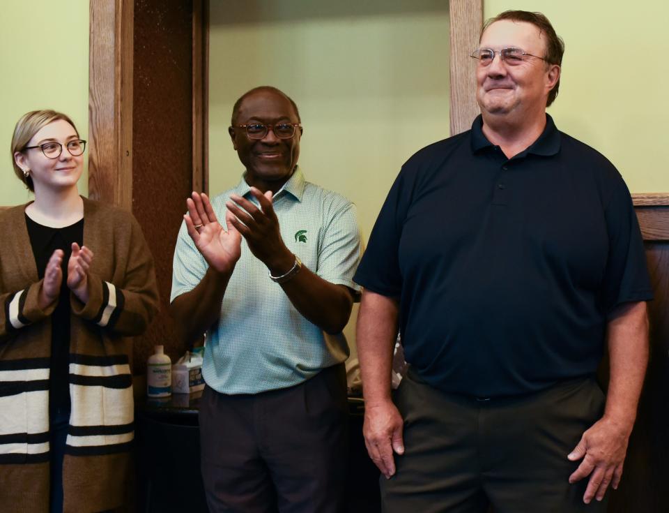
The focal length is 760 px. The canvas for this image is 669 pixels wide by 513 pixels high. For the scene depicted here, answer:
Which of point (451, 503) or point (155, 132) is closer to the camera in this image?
point (451, 503)

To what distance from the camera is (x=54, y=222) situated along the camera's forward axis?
7.07 ft

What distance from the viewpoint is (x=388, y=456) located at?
1630 mm

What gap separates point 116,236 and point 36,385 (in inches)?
18.3

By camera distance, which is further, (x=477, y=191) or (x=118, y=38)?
(x=118, y=38)

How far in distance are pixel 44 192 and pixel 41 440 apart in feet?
2.25

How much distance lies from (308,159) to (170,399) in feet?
3.61

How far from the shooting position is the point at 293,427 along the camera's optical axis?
1.80 meters

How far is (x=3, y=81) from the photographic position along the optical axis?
102 inches

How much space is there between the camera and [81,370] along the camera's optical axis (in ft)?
6.73

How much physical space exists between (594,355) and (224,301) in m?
0.88

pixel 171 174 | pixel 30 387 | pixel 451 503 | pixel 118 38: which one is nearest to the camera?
pixel 451 503

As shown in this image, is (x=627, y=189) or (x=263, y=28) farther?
(x=263, y=28)

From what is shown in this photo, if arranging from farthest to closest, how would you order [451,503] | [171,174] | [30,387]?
[171,174] → [30,387] → [451,503]

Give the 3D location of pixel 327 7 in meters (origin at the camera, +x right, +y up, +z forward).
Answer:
(-0.03, 1.00, 3.03)

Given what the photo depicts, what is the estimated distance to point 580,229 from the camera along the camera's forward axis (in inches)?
60.3

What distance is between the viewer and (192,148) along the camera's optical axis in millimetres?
3092

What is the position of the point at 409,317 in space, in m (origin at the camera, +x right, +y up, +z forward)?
(0.16, -0.13, 1.65)

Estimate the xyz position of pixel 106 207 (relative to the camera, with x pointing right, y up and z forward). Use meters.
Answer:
(-0.67, 0.14, 2.22)

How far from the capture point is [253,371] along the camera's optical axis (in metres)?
1.82

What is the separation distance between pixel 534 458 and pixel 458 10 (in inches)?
47.8

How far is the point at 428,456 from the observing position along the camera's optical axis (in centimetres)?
159

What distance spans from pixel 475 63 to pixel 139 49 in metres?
1.27
